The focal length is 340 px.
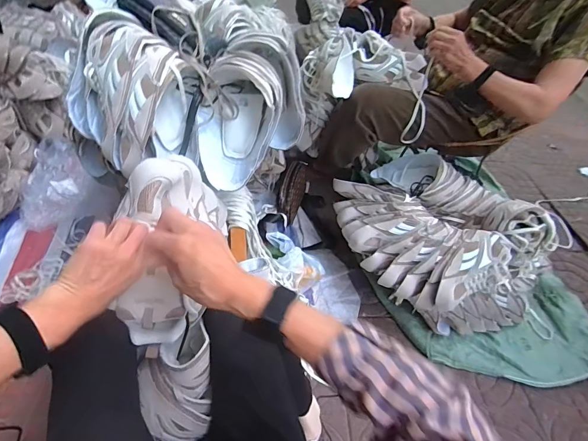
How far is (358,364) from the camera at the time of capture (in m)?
0.294

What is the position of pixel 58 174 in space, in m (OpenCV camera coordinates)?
(-0.774, -0.151, 1.036)

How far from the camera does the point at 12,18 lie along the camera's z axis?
1.483 meters

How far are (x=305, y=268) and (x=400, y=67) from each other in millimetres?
644

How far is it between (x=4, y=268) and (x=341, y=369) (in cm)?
109.0

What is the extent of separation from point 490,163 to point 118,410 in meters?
1.688

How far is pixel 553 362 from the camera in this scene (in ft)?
3.294

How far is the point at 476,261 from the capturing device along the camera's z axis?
2.736 ft

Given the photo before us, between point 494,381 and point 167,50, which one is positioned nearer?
point 167,50

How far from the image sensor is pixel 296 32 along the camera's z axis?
157.3cm

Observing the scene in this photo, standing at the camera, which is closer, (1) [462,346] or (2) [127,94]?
(2) [127,94]

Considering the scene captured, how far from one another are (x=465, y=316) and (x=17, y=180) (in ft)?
4.572

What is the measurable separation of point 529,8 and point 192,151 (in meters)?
0.905

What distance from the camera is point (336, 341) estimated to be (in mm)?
305

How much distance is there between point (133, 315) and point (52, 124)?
1.016m

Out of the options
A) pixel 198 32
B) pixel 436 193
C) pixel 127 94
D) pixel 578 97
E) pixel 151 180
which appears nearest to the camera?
pixel 151 180

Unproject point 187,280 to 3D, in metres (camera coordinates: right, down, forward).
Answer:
(-0.106, 0.059, 0.320)

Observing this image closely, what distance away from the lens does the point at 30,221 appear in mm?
947

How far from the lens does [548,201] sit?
4.681 feet

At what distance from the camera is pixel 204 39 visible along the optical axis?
679mm

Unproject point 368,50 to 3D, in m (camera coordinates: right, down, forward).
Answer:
(0.206, -0.483, 0.975)

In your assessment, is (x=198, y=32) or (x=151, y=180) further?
(x=198, y=32)

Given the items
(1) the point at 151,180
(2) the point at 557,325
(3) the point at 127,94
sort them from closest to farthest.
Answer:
(1) the point at 151,180
(3) the point at 127,94
(2) the point at 557,325
